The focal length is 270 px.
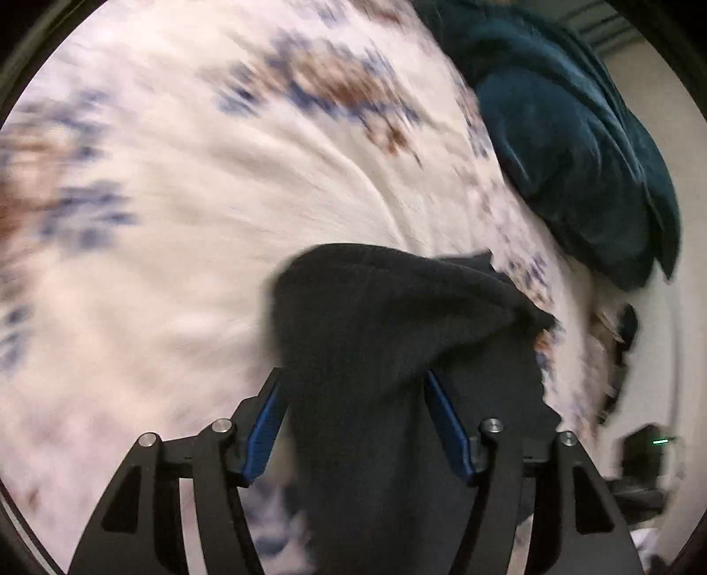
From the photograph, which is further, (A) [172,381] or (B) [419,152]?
(B) [419,152]

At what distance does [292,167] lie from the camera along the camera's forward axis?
0.560 ft

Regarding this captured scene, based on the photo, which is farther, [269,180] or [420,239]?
[420,239]

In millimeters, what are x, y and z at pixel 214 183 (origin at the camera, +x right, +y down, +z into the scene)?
(-88, -72, 140)

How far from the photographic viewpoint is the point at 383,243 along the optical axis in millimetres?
200

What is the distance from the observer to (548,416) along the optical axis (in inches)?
9.16

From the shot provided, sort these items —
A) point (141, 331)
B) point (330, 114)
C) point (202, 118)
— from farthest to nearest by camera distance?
point (330, 114) > point (202, 118) > point (141, 331)

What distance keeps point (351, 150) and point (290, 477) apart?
0.784ft

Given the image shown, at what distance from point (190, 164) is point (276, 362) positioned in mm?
136

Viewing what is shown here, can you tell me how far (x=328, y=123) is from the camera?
0.632 ft

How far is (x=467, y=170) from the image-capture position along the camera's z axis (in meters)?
0.28

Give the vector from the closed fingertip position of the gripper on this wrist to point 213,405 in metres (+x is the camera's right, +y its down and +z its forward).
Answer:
(-0.074, 0.020, -0.012)

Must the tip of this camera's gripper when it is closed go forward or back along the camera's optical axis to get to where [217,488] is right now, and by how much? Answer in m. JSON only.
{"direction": "back", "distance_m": 0.081}

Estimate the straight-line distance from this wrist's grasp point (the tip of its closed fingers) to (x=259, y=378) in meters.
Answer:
0.05

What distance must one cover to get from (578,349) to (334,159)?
581 mm

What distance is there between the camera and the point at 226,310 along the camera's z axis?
0.13m

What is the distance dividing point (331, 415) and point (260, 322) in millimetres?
63

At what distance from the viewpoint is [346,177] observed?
19.1 cm

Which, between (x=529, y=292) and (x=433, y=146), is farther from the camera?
(x=529, y=292)

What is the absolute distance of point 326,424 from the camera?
0.400ft

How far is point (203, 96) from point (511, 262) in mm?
363

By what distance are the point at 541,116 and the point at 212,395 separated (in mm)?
497

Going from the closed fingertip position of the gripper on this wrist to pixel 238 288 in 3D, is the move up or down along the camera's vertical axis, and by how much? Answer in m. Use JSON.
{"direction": "up", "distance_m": 0.041}

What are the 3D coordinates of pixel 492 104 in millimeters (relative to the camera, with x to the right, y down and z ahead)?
(225, -321, 316)

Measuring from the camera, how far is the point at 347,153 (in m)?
0.20

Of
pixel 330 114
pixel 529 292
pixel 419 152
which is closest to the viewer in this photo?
pixel 330 114

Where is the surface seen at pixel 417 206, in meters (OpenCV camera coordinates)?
(0.054, -0.082, 0.225)
